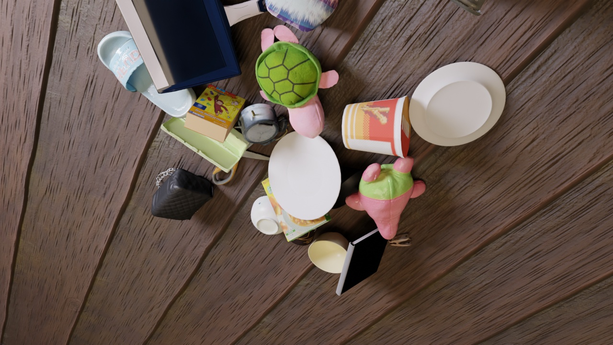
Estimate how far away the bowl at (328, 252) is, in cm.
118.2
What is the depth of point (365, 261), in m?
1.14
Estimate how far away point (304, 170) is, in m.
1.01
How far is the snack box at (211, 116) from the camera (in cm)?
95.9
